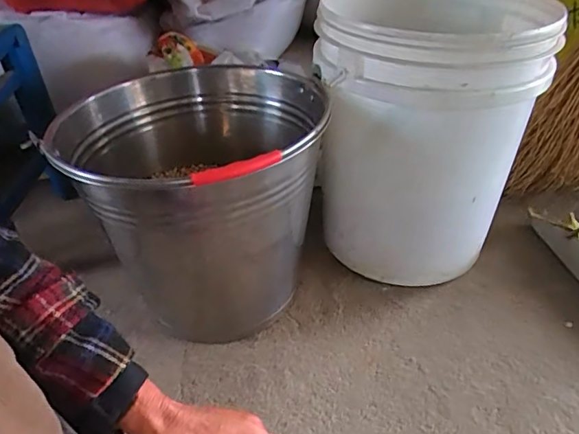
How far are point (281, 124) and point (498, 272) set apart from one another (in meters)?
0.422

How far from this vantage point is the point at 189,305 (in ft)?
2.024

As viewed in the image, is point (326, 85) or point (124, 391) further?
point (326, 85)

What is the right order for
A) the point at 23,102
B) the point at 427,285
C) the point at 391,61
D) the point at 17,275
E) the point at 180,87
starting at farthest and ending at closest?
the point at 23,102, the point at 427,285, the point at 180,87, the point at 391,61, the point at 17,275

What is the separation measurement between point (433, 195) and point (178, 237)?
35.8 cm

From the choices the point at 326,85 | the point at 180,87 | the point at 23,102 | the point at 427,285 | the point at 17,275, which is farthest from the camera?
the point at 23,102

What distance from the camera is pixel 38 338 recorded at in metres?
0.337

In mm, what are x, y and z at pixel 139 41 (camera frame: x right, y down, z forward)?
(-299, -350, 943)

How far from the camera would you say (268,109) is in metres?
0.686

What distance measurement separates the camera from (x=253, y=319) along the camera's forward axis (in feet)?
2.257

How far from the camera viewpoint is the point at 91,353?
35.1 centimetres

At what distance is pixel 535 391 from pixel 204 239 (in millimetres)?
455

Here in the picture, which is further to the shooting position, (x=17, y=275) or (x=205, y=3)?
(x=205, y=3)

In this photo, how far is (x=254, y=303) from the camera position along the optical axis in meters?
0.657

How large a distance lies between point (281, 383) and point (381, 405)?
13.1 cm

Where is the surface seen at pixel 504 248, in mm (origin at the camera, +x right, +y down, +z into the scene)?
(366, 54, 806)

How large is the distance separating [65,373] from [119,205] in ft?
0.680

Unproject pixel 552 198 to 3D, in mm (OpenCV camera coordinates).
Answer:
(471, -33, 848)

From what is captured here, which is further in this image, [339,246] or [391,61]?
[339,246]

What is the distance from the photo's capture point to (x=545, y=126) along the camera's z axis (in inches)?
31.50

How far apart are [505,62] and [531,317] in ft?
1.259

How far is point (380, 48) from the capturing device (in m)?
0.521

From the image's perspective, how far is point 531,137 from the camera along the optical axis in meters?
0.802
